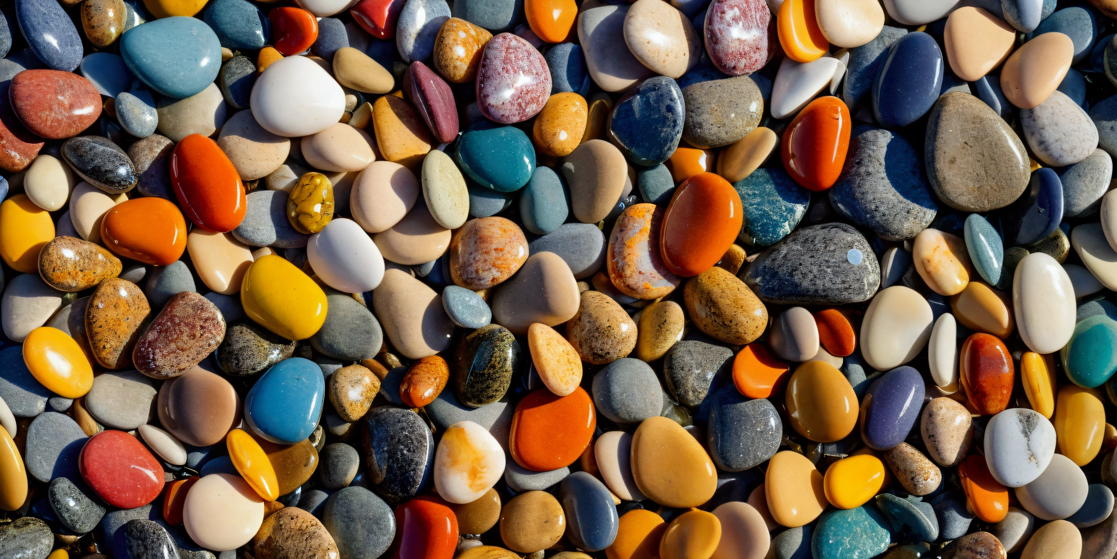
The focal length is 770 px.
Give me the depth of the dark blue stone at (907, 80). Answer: approximately 12.0 in
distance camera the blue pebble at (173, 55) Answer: approximately 11.6 in
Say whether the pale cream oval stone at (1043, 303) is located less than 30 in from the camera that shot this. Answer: yep
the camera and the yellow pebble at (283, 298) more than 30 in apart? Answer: nope
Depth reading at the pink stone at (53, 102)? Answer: approximately 11.4 in
